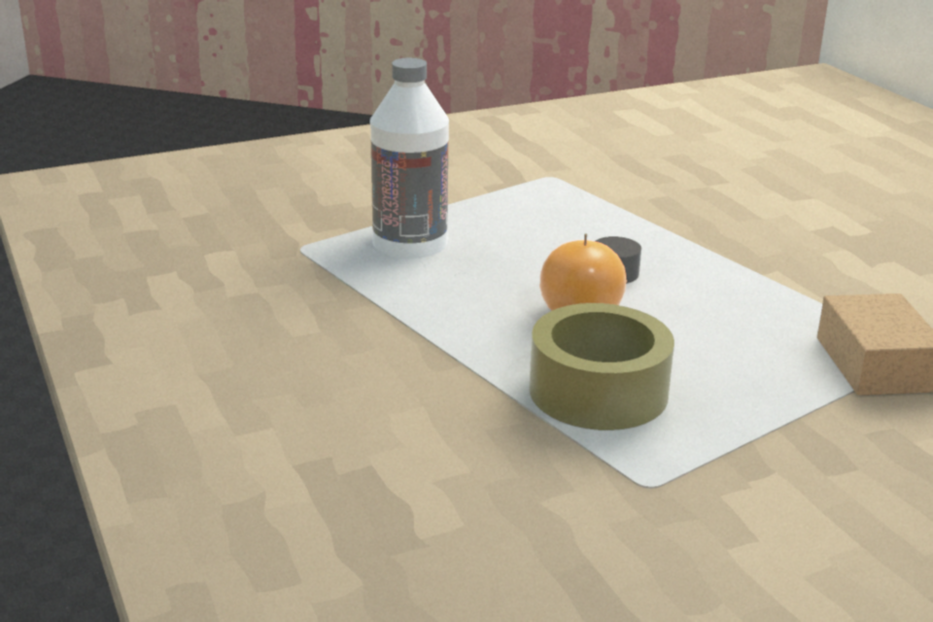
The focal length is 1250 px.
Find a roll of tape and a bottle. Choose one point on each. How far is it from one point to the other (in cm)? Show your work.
Roll of tape: at (597, 383), depth ≈ 87.5 cm
Bottle: at (409, 166), depth ≈ 109.4 cm
Offset in the image plane ≈ 22.7 cm
Depth offset = 109.4 - 87.5 = 21.9 cm
Distance = √(offset in the image plane² + depth offset²) = √(22.7² + 21.9²) = 31.5 cm
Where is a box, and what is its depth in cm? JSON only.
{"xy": [878, 343], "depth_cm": 93.1}
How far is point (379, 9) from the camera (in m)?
4.07
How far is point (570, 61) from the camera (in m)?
3.96
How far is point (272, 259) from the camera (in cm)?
113.3
